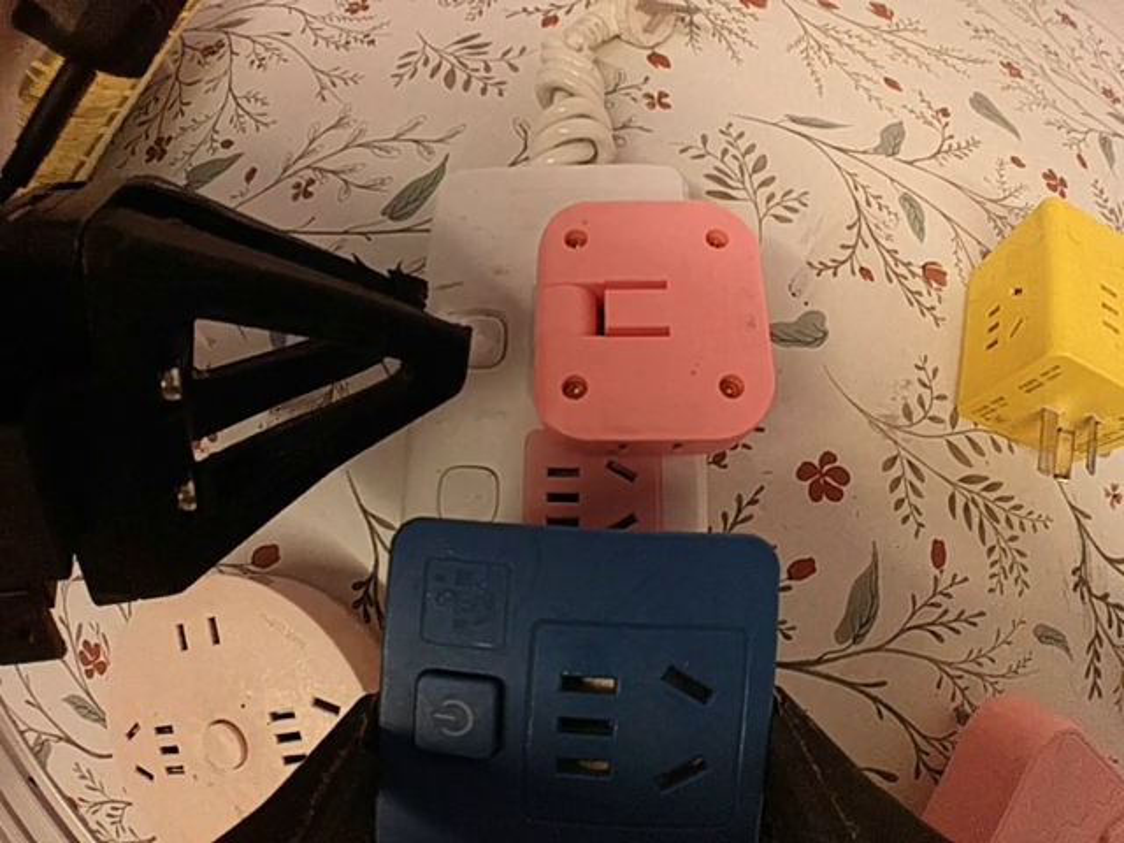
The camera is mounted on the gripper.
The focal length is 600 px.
For a two-finger grasp, how wide is the pink adapter?
55 mm.
Of the pink adapter and the blue plug, which is a longer way from the camera?
The pink adapter.
What depth would a depth sensor at the camera report for the yellow cube?
131 mm.
